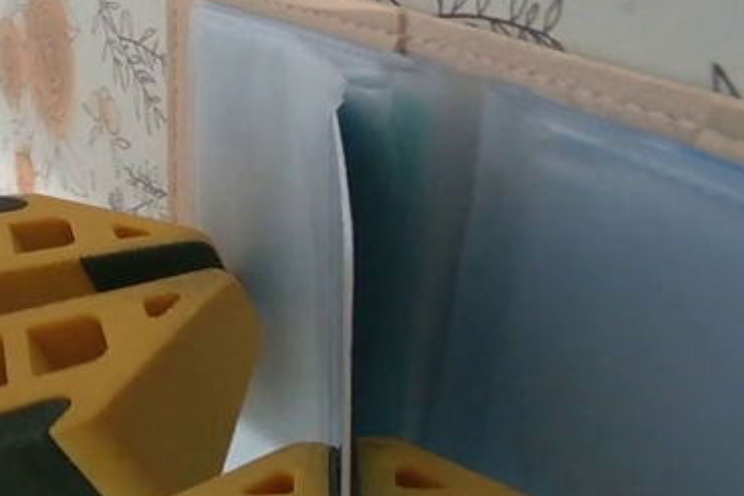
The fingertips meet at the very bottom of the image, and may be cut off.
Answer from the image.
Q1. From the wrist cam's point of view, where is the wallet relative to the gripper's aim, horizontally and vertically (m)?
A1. 0.034 right, 0.025 up

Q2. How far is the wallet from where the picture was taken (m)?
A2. 0.081

